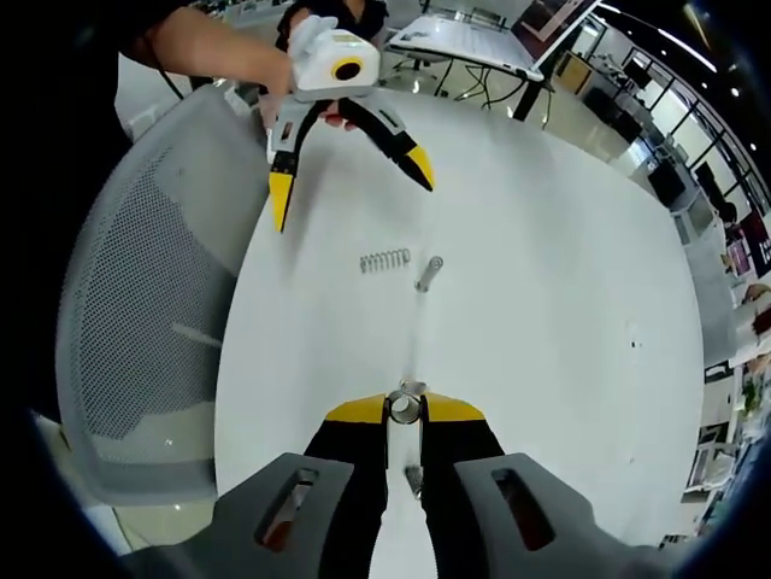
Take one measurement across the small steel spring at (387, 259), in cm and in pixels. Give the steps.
Real size ~ 5.5 cm
Edge pixels: (360, 265), (410, 256)
Size in the image = sqrt((410 - 360)**2 + (265 - 256)**2) = 51 px
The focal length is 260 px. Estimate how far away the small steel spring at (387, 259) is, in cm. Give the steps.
Distance from the camera = focal length * real size / size in the image = 260 * 5.5 / 51 = 28.0 cm
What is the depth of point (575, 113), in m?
2.237
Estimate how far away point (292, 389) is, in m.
0.214
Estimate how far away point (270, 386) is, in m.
0.211
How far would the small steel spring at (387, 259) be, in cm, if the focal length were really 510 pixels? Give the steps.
Distance from the camera = focal length * real size / size in the image = 510 * 5.5 / 51 = 55.0 cm
